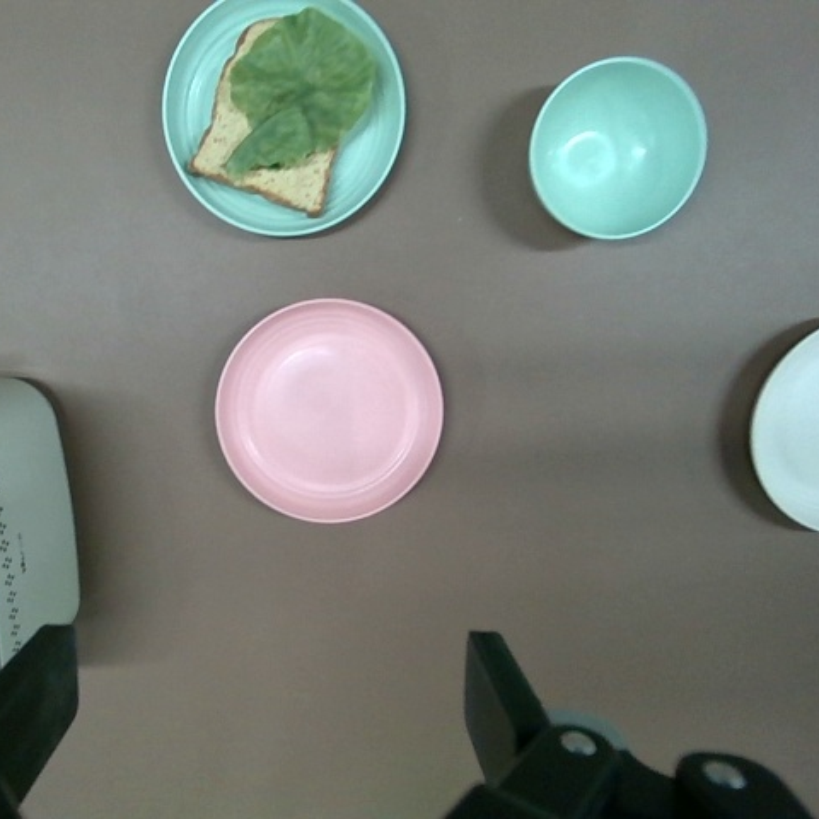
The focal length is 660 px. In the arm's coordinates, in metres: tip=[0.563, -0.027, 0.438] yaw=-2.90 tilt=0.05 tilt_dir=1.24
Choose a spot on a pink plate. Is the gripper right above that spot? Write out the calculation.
Pink plate: pixel (330, 413)
Where the gripper would land: (317, 421)
Error right in the image ≈ 0.012 m
Error up in the image ≈ 0.006 m
Image right, in the arm's axes = (cos(yaw), sin(yaw)) = (cos(-2.90), sin(-2.90)) = (-0.971, -0.239)
Image up, in the arm's axes = (-sin(yaw), cos(yaw)) = (0.239, -0.971)
Move = error right × image right + error up × image up = 0.012 × (-0.971, -0.239) + 0.006 × (0.239, -0.971) = (-0.010, -0.009) m
Goal = tip + move = (0.563, -0.027) + (-0.010, -0.009) = (0.553, -0.036) m
Length of the move = √((-0.010)² + (-0.009)²) = 0.013 m
Lined up (within 0.02 m)? 0.013 < 0.02, so yes
